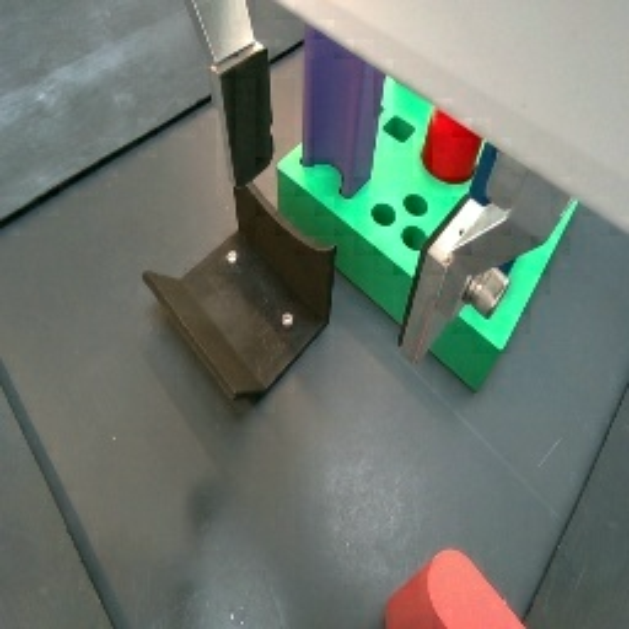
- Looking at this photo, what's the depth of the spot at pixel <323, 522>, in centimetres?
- That's 27.0cm.
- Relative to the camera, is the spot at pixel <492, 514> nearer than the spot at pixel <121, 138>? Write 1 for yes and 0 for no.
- 1
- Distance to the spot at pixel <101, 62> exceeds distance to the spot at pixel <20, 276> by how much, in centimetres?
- Something like 6.7cm.
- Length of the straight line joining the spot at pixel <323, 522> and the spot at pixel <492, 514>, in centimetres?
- approx 12.3cm
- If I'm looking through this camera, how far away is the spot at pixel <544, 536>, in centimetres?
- Looks like 26.8cm.
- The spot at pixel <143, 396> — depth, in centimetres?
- 31.0cm or so.
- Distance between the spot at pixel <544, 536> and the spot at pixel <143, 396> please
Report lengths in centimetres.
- Around 31.1cm.
